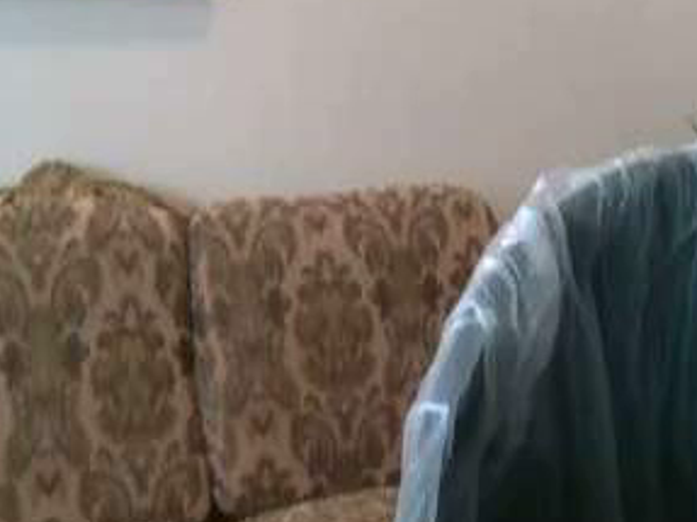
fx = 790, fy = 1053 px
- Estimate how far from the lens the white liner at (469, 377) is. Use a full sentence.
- Looking through the camera, the white liner at (469, 377) is about 0.6 feet away.
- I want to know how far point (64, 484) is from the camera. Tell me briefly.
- Point (64, 484) lies at roughly 5.0 feet from the camera.
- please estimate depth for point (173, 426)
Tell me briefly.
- The distance between the lens and point (173, 426) is 5.4 feet.
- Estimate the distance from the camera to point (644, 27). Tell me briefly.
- From the lens, point (644, 27) is about 7.9 feet away.
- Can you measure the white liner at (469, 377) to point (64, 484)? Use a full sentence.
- Between the white liner at (469, 377) and point (64, 484), the distance is 4.9 feet.
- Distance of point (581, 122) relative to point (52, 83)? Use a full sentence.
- Measured in 3D, the distance from point (52, 83) to point (581, 122) is 4.8 feet.
